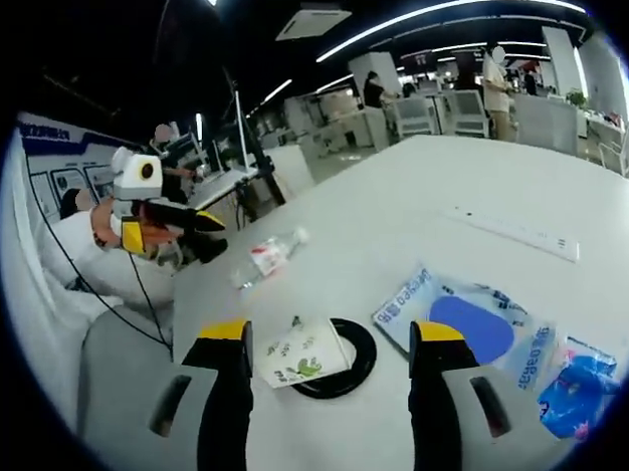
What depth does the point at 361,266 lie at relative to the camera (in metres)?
0.33

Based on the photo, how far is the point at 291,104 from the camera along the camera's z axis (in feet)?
14.64

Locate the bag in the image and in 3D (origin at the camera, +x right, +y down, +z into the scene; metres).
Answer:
(475,319), at (0.171, 0.094, 0.167)

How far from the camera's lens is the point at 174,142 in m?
3.48

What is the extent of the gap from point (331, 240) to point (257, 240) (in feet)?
0.70

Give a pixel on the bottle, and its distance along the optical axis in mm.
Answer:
(269, 256), 375 mm

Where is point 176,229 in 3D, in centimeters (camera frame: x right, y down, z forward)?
(-20.5, -0.7, 26.8)

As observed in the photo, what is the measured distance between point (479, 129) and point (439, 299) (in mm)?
2410

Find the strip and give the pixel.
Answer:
(515, 232)

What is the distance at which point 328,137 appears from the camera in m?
4.46

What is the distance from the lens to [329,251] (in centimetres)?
39.1

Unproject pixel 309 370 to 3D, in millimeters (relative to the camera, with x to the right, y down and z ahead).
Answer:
(-6, 120, 162)

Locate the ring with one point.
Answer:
[357, 360]

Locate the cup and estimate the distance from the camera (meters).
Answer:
(299, 351), 0.165 meters

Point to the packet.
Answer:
[581,385]

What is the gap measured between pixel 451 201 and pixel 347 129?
4513 millimetres

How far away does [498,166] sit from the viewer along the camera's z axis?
0.40 metres

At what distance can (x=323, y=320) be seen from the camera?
18.4 cm

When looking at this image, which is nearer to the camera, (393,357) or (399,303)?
(393,357)

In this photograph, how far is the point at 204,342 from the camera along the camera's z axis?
80mm

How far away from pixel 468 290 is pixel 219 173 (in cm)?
153.6

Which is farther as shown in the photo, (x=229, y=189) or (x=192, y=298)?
(x=229, y=189)

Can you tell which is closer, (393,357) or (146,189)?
(393,357)
